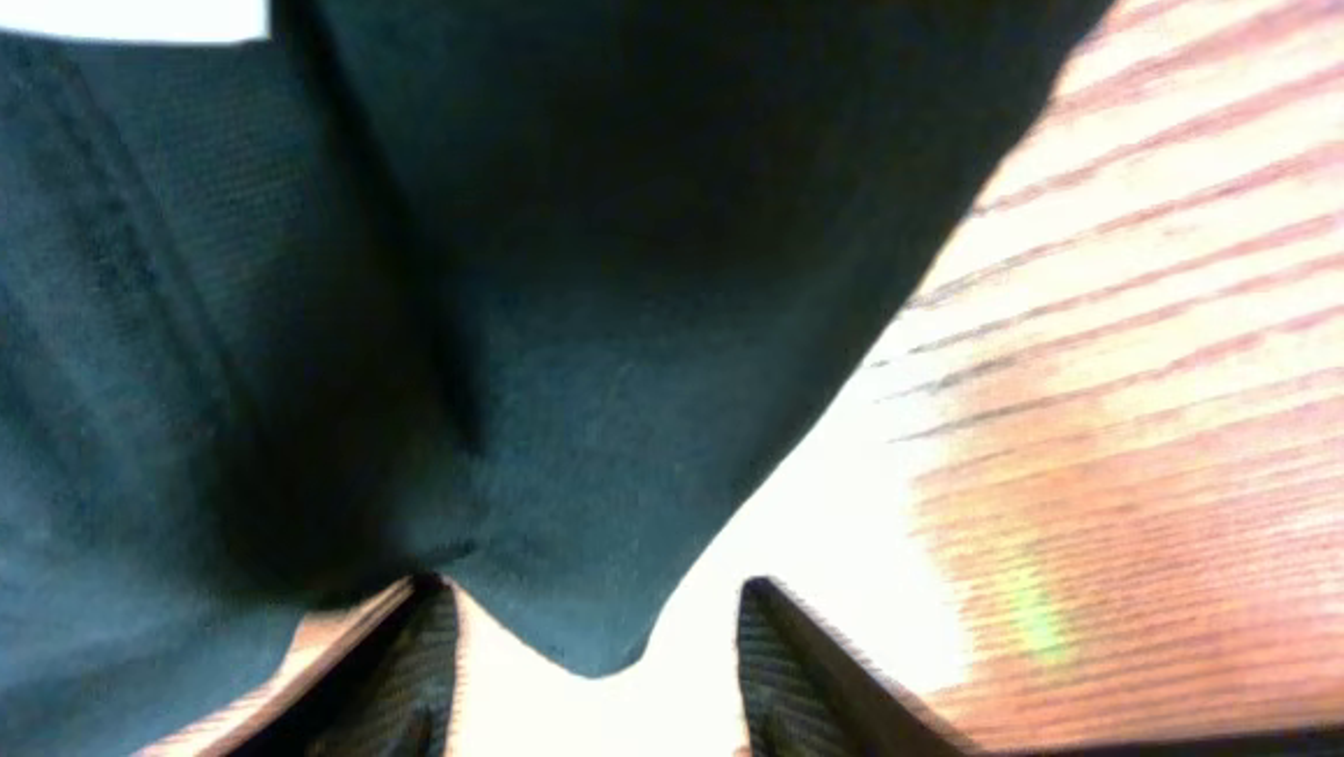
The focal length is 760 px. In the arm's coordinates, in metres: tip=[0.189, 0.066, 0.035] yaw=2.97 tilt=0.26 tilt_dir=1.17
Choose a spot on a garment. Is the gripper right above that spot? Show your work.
Garment: pixel (381, 296)
Going straight down, the gripper lands at: (606, 439)
Offset right in the picture: about -0.033 m
Offset up in the picture: about 0.024 m
Picture right, in the arm's axes = (cos(yaw), sin(yaw)) = (cos(2.97), sin(2.97)) = (-0.985, 0.171)
Picture up, in the arm's axes = (-sin(yaw), cos(yaw)) = (-0.171, -0.985)
Move = offset right * picture right + offset up * picture up = -0.033 * (-0.985, 0.171) + 0.024 * (-0.171, -0.985) = (0.028, -0.029) m
New position = tip + move = (0.189, 0.066) + (0.028, -0.029) = (0.217, 0.037) m
Length of the move = sqrt(0.028^2 + (-0.029)^2) = 0.040 m
Lined up (within 0.02 m)? 0.040 >= 0.02, so no
